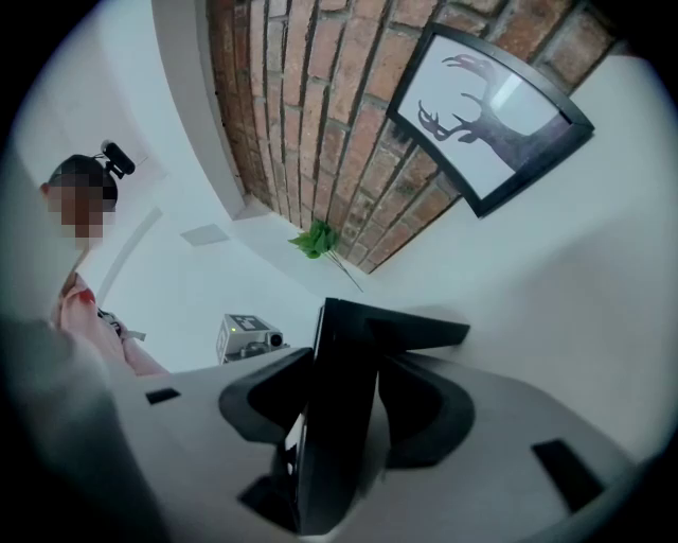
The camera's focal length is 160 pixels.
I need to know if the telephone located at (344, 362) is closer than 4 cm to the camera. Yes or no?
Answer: No.
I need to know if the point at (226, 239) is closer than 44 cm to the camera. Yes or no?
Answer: No.
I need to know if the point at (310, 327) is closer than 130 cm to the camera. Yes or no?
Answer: Yes.
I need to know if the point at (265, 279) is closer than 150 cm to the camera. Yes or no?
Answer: Yes.
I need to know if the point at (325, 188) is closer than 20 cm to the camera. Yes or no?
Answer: No.
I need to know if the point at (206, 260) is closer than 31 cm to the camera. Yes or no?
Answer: No.
